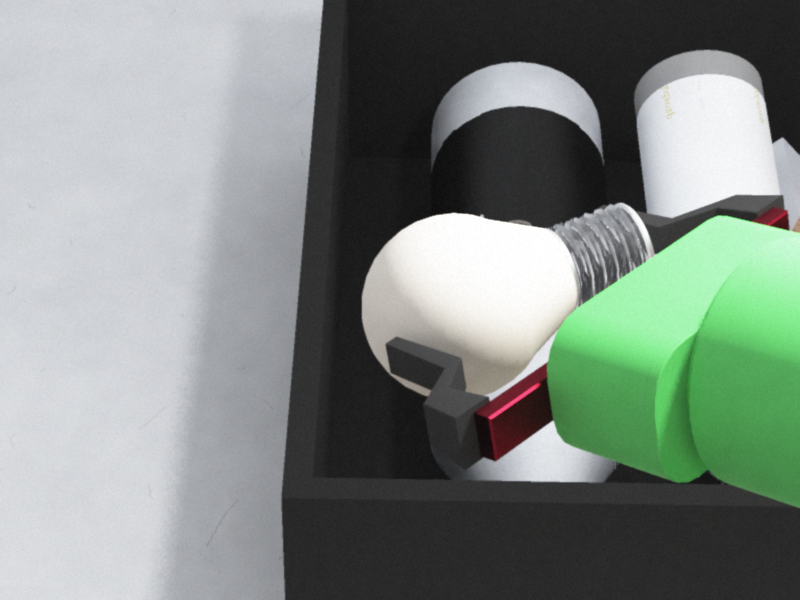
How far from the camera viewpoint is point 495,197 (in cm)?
102.2

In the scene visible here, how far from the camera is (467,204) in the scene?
102.9 cm

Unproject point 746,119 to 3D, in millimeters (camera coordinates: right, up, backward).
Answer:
(157, 82, -982)

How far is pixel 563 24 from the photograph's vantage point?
114.4 centimetres

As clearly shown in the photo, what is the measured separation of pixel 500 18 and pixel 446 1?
0.03 m

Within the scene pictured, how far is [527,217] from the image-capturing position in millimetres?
1006

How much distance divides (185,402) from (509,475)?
20.3 cm

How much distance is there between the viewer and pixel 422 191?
3.858 ft

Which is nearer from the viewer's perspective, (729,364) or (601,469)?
(729,364)

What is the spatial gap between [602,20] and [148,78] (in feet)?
0.93

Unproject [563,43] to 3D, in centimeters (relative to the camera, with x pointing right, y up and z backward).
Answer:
(8.7, 13.6, -115.1)

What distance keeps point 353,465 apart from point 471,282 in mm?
439

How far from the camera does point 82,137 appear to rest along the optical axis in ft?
4.00

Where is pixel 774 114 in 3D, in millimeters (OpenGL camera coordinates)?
(203, 101, -1177)

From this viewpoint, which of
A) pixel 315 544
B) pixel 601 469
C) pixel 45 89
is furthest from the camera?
pixel 45 89

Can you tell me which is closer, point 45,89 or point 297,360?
point 297,360

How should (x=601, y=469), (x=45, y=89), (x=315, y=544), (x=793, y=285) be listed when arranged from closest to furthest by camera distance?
(x=793, y=285)
(x=315, y=544)
(x=601, y=469)
(x=45, y=89)

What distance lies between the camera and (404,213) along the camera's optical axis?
1.16 m

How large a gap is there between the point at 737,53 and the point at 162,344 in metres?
0.34

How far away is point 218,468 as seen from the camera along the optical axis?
1.01m

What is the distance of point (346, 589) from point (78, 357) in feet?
0.88

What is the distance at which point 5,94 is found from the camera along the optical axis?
1251 mm
